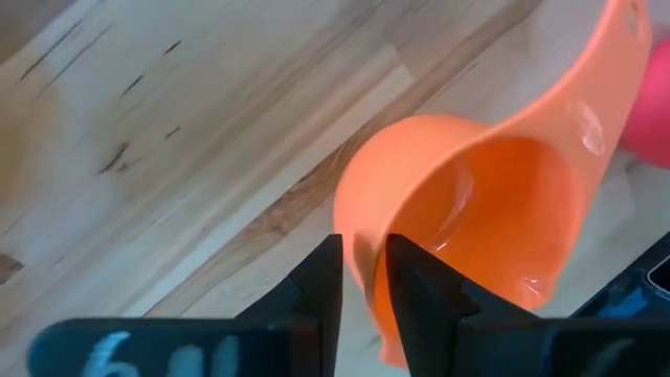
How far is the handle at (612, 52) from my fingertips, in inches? 3.8 in.
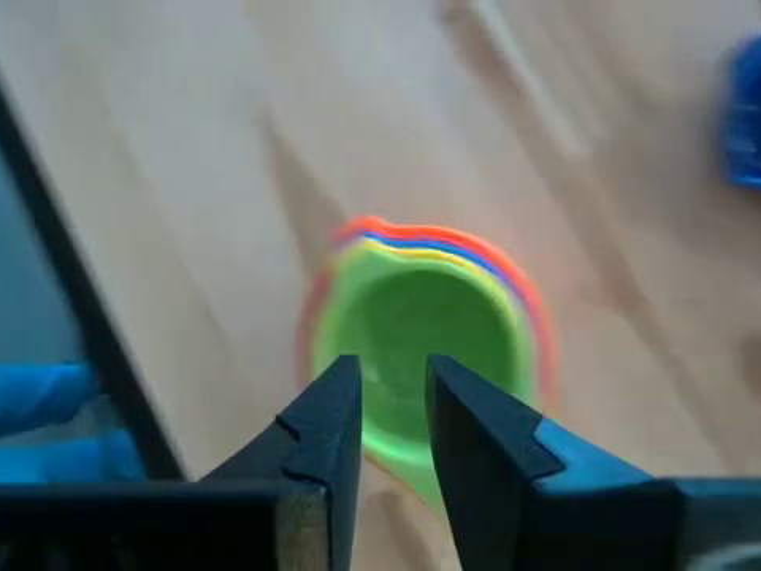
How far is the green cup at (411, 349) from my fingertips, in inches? 2.6 in.
